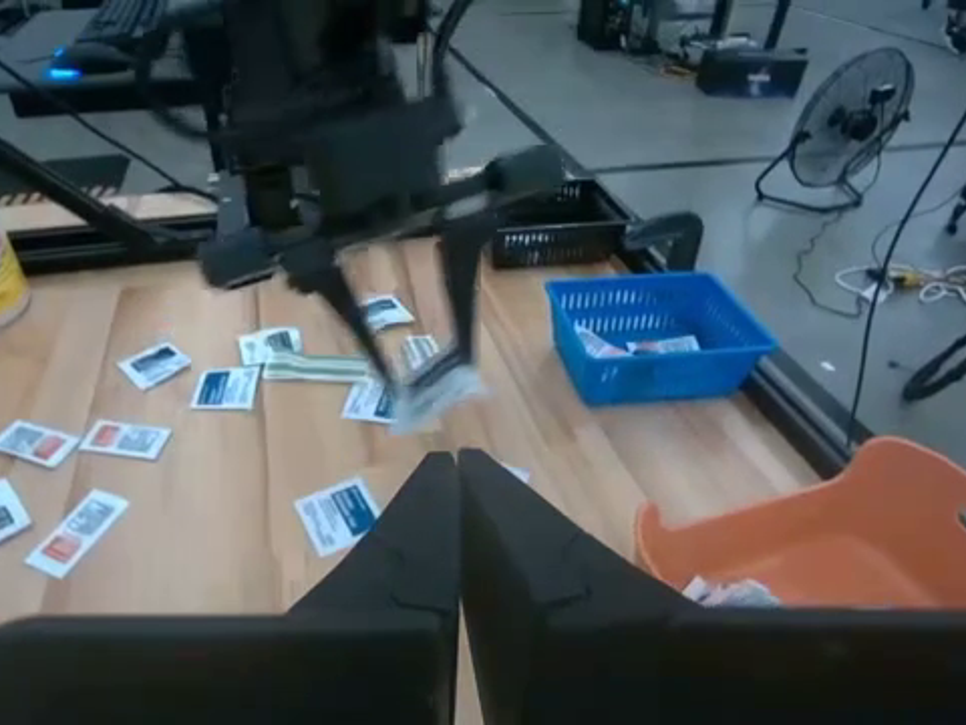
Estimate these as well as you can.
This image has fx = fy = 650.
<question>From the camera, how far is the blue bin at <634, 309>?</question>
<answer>22.8 inches.</answer>
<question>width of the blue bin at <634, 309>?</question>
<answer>6.2 inches.</answer>
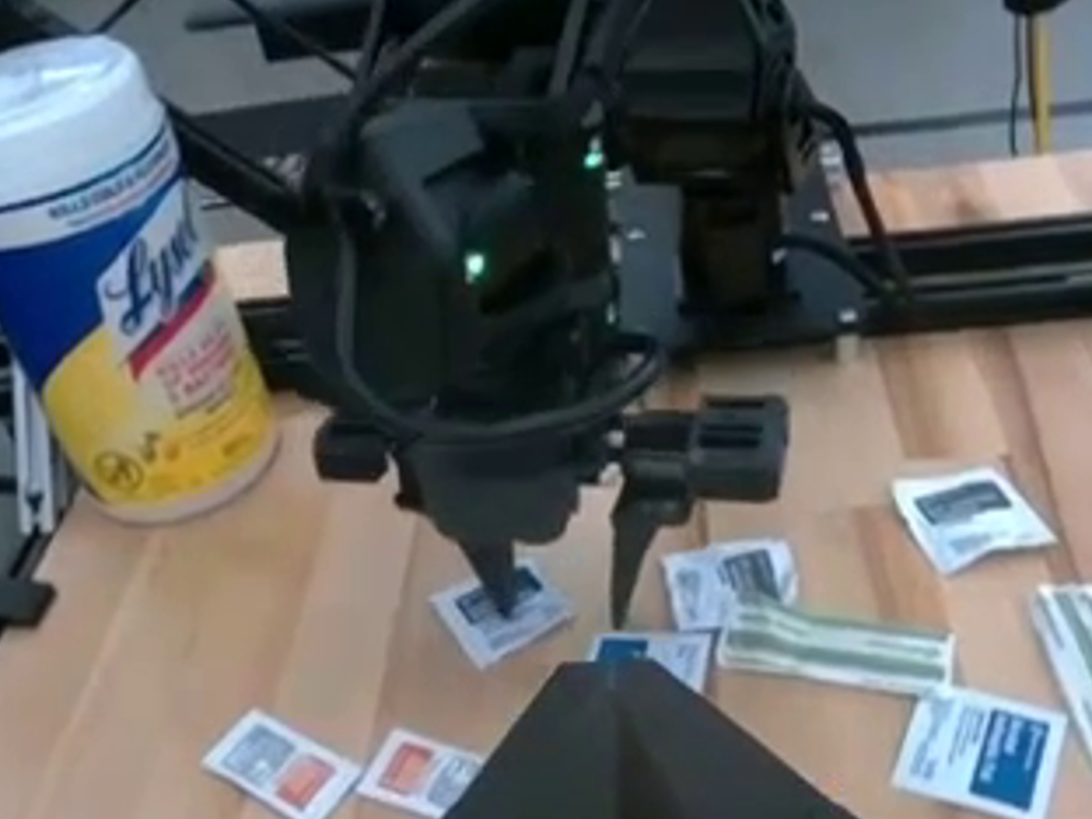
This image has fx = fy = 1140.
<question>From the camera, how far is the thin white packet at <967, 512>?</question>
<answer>19.2 inches.</answer>
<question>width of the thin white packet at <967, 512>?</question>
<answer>2.1 inches.</answer>
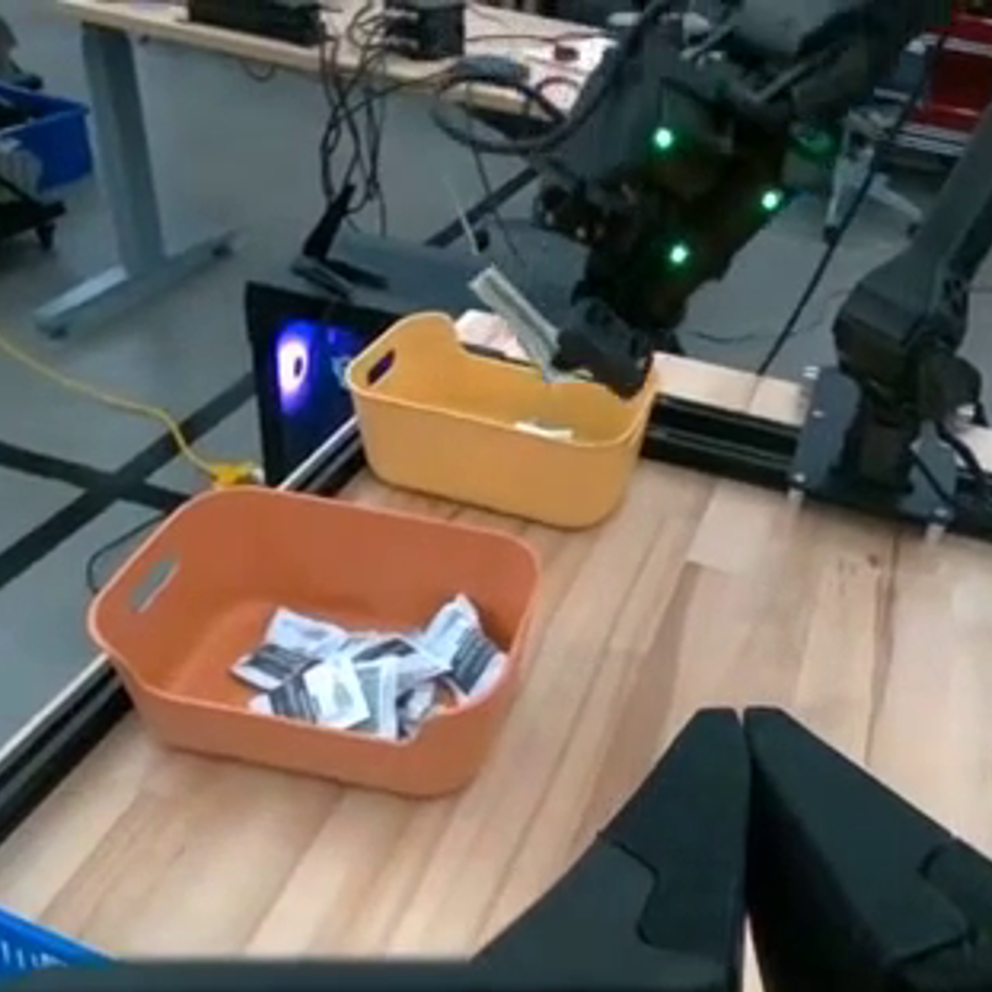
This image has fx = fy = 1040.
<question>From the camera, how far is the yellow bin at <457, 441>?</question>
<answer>27.1 inches.</answer>
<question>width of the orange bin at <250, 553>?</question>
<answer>8.3 inches.</answer>
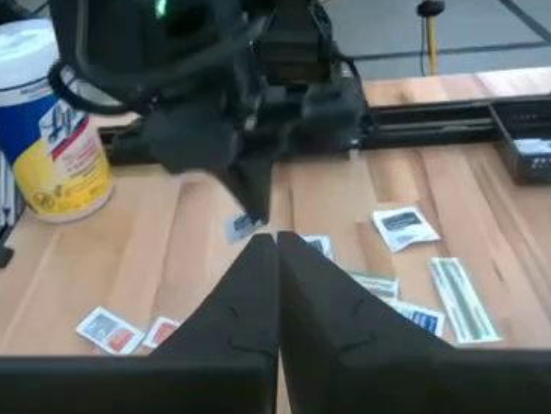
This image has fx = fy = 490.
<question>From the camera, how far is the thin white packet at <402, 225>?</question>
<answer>19.9 inches.</answer>
